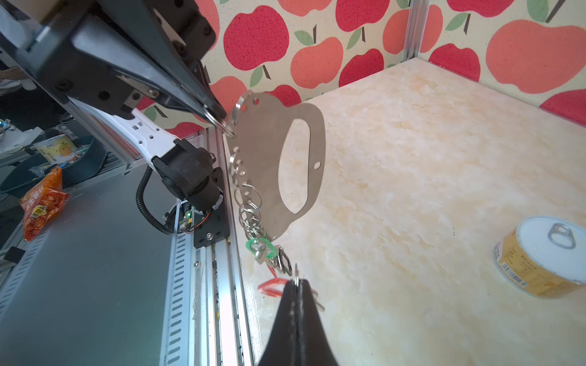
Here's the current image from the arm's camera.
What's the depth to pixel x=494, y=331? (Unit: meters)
Around 0.247 m.

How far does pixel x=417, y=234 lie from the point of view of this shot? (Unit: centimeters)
About 33.7 cm.

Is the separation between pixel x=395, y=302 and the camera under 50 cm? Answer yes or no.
Yes.

